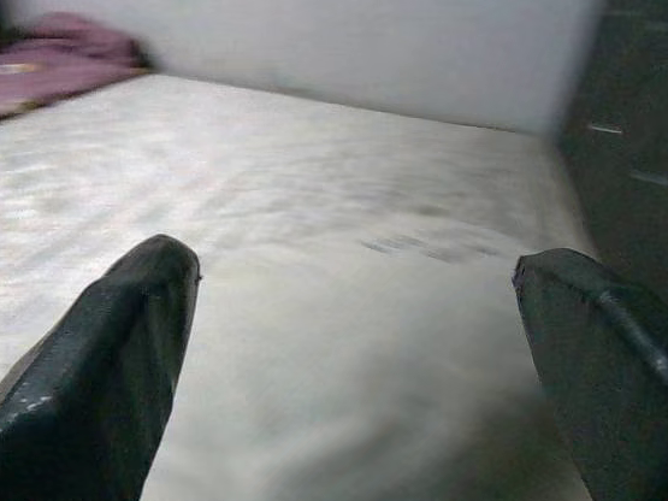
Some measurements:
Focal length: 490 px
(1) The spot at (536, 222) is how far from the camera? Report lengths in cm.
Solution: Maybe 91.9 cm.
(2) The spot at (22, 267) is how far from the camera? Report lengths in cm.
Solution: Maybe 67.8 cm.
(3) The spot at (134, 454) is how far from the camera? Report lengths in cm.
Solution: Maybe 7.1 cm.
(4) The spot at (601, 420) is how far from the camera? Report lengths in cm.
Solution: Maybe 7.5 cm.
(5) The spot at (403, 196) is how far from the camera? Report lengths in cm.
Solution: Maybe 96.4 cm.
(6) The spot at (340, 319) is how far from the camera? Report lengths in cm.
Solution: Maybe 39.9 cm.
